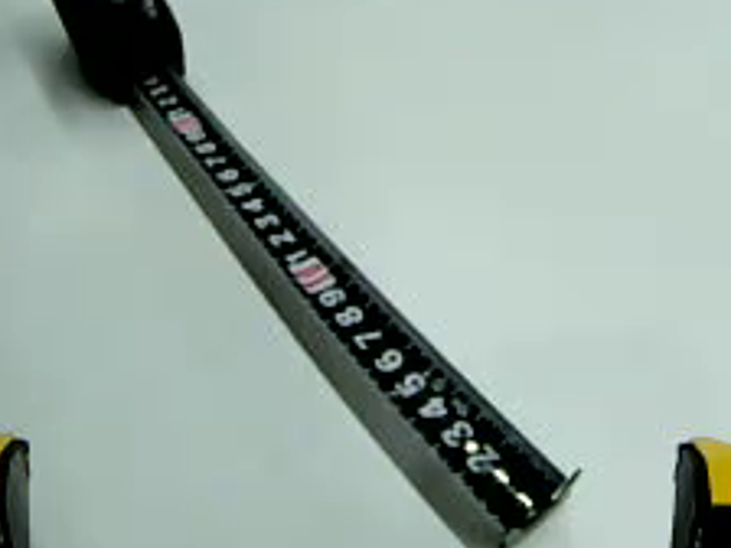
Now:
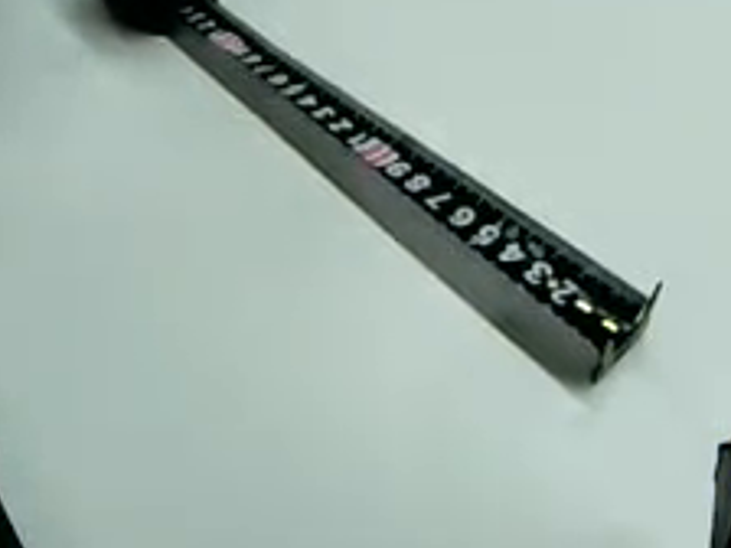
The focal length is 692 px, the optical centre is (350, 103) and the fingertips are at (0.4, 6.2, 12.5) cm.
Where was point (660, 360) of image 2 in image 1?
[574, 538]
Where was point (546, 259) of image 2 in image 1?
[469, 419]
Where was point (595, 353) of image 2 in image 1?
[501, 531]
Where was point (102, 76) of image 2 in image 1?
[64, 141]
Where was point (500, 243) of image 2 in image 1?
[424, 395]
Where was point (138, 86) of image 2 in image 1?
[96, 157]
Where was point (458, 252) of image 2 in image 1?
[378, 401]
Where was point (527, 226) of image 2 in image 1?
[454, 380]
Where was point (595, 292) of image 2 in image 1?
[514, 462]
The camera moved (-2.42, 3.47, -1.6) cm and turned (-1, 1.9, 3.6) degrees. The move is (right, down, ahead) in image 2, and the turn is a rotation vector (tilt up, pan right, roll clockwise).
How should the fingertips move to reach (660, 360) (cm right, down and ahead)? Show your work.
Match in image 1: (574, 538)
Lens distortion: too large to triangulate
Depth by eye: about 16.4 cm
Right of the camera: about 8.3 cm
Down from the camera: about 6.9 cm
From the fingertips = (right, down, depth) - fingertips = (8.3, 6.9, 16.4) - (0.4, 6.2, 12.5) = (7.9, 0.7, 3.9) cm
Between the fingers? no
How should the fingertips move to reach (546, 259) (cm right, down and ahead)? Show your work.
Match in image 1: (469, 419)
Lens distortion: too large to triangulate
Depth by eye: about 18.6 cm
Right of the camera: about 5.5 cm
Down from the camera: about 4.4 cm
From the fingertips = (right, down, depth) - fingertips = (5.5, 4.4, 18.6) - (0.4, 6.2, 12.5) = (5.1, -1.8, 6.1) cm
Between the fingers? no
